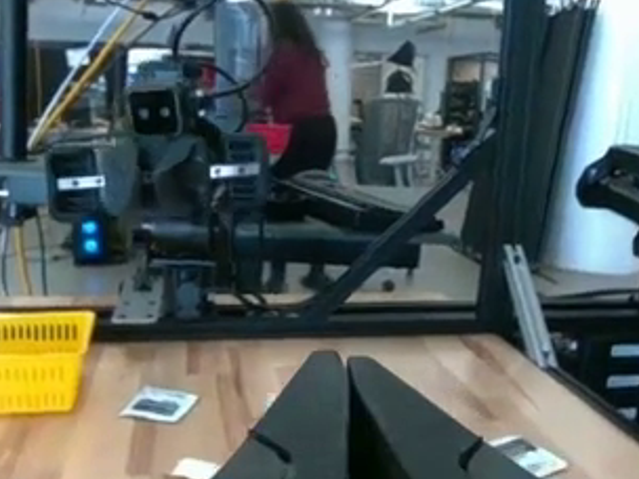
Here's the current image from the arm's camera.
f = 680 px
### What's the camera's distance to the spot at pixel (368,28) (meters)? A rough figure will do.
3.96 m.

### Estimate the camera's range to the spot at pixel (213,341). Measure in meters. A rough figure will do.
0.70 m.

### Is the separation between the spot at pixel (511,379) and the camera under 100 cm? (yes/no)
Yes.

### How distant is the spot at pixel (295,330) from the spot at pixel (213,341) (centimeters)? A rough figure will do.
9 cm.

